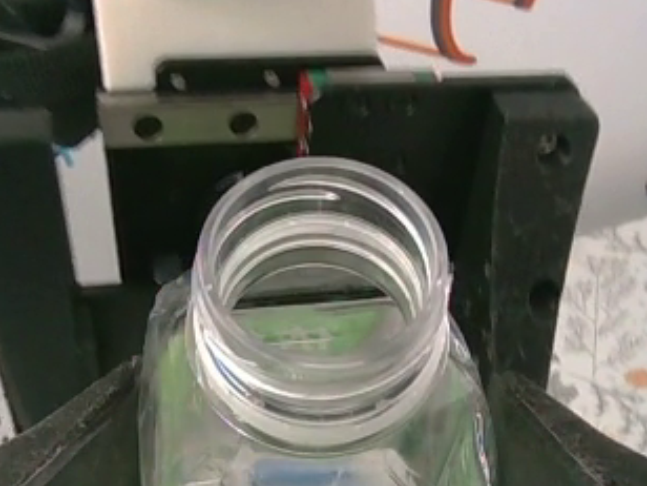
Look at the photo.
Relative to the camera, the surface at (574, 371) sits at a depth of 64.9 cm.
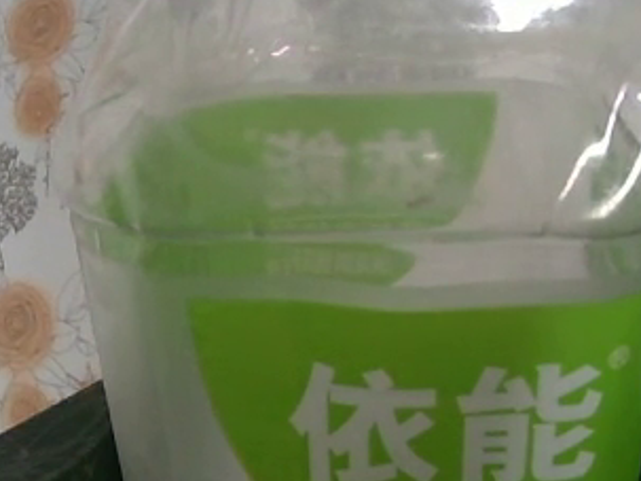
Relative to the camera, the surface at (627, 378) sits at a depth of 7.0 cm.
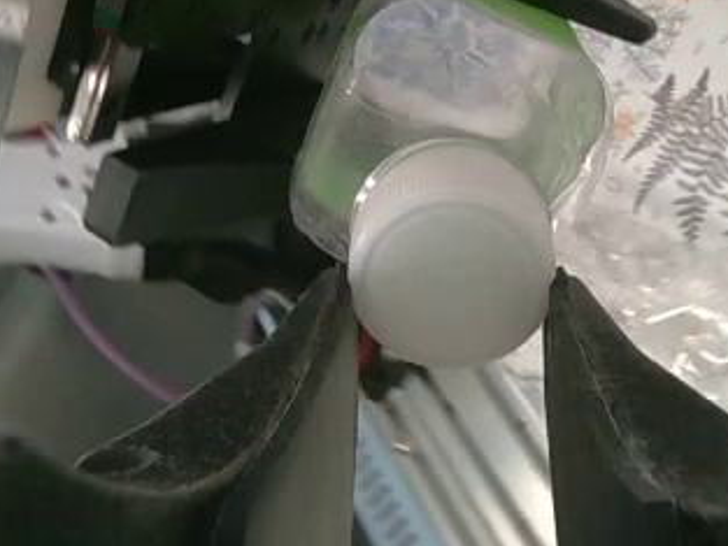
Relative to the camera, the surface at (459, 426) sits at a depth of 49.8 cm.
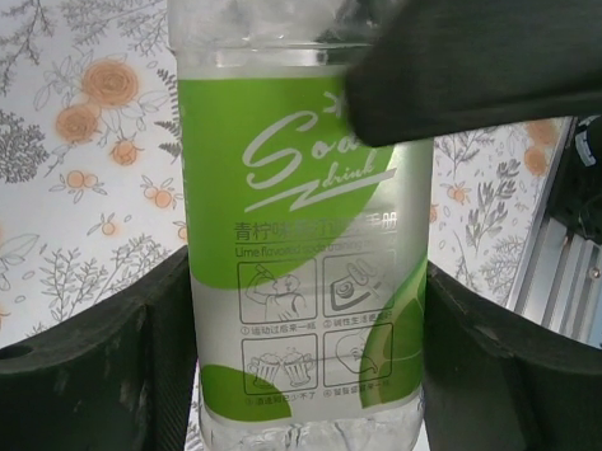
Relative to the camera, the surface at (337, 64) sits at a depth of 8.9 cm.
